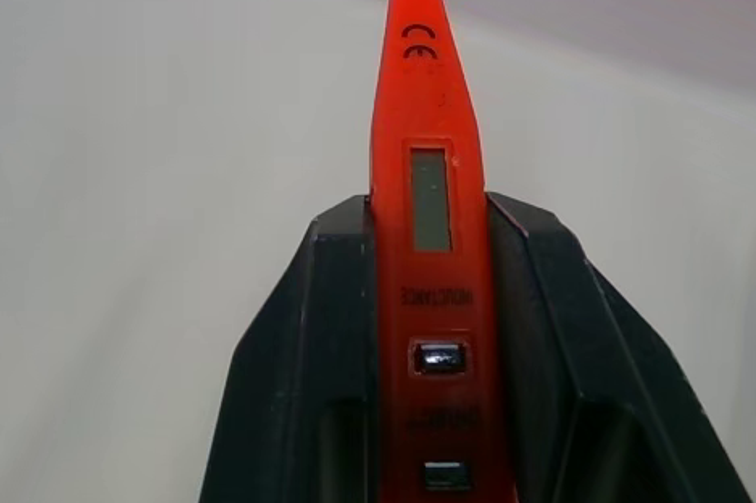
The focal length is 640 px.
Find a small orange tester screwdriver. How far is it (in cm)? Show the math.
Position in the image: (421, 229)
Opposite edges: (373, 214), (486, 211)
Size in the image = √((486 - 373)² + (214 - 211)²) = 113 px
Actual size ≈ 1.5 cm
Distance from the camera = focal length × actual size / size in the image = 640 × 1.5 / 113 = 8.5 cm
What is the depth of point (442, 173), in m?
0.086
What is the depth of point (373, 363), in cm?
6.2
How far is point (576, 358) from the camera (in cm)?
6.1
